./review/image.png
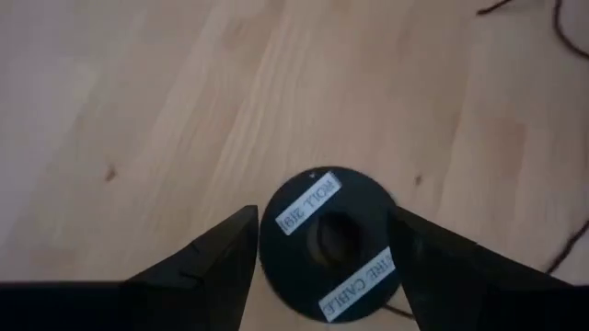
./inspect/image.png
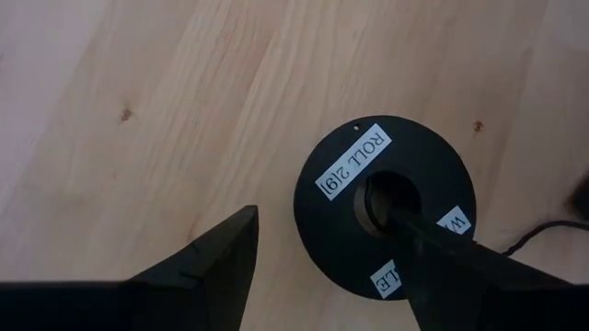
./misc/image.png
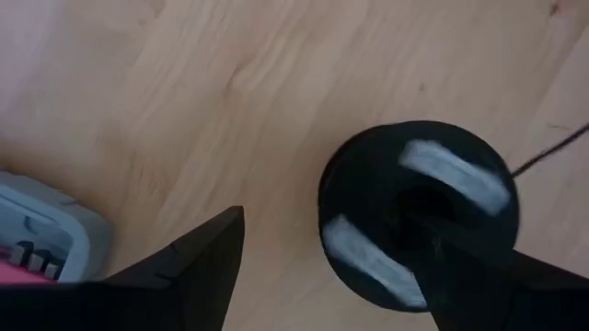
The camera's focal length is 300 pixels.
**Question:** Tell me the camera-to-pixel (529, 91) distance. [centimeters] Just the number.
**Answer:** 13.4

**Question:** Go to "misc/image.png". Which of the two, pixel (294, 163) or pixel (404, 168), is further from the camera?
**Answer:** pixel (294, 163)

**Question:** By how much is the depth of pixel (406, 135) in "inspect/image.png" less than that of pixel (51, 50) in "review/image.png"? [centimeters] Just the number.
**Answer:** 6.8

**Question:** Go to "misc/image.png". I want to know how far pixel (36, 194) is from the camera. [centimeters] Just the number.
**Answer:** 11.8

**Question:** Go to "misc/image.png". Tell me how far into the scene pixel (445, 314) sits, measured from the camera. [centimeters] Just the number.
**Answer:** 8.0

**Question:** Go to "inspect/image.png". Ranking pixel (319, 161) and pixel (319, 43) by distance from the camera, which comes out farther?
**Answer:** pixel (319, 43)

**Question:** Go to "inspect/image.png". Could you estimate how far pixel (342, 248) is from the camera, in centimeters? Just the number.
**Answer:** 10.7

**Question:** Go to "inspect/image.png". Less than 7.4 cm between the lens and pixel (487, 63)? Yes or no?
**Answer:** no

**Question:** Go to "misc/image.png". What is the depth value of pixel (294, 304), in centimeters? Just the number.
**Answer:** 14.0

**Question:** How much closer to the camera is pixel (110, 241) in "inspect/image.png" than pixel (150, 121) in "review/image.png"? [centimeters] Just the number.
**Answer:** 3.4

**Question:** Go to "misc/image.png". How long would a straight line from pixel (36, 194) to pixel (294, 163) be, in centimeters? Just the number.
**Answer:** 10.5

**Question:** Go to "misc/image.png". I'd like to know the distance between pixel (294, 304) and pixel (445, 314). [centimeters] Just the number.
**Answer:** 7.6

